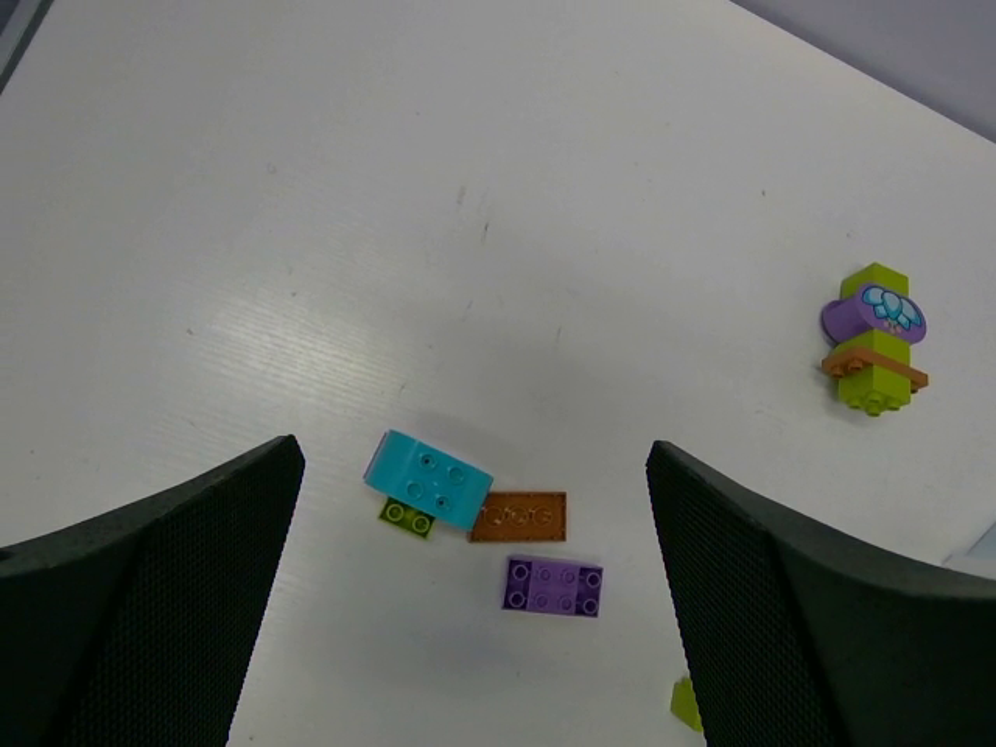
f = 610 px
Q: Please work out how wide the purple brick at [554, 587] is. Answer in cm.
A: Roughly 3 centimeters.
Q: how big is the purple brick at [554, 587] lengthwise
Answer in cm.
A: It measures roughly 6 centimeters.
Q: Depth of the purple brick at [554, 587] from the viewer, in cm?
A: Depth: 38 centimeters.
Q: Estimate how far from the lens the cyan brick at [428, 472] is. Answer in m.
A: Close to 0.31 meters.
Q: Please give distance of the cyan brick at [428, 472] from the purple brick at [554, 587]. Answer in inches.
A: I get 5 inches.
